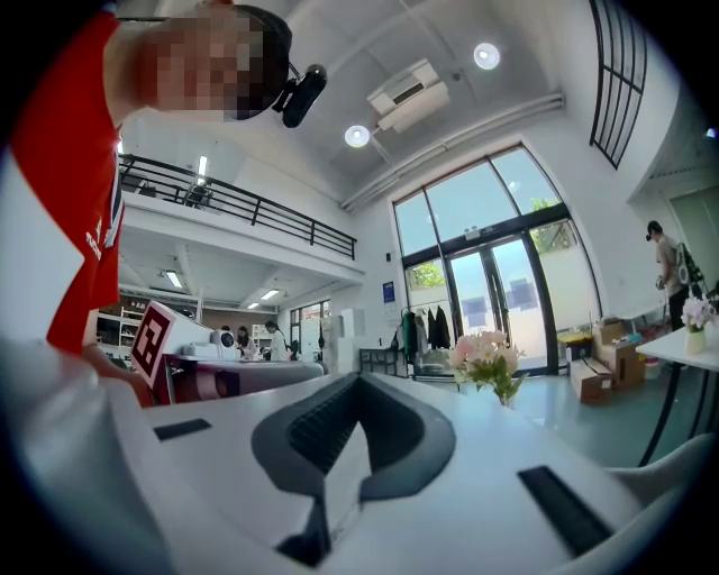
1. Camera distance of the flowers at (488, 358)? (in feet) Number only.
0.9
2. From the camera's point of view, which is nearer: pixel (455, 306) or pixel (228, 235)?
pixel (228, 235)
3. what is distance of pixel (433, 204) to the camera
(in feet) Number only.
11.1
